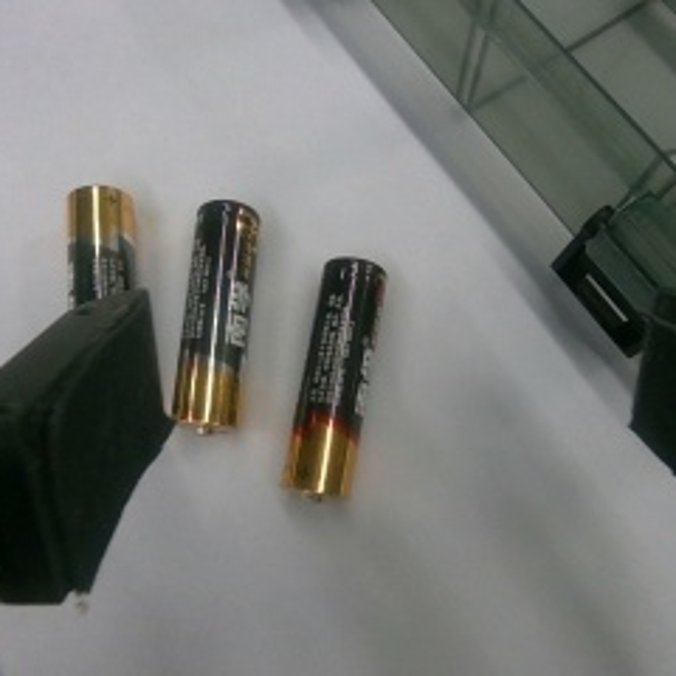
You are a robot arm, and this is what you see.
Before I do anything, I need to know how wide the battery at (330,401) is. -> 1.3 cm.
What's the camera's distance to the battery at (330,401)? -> 12.3 cm.
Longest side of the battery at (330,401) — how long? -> 4.9 cm.
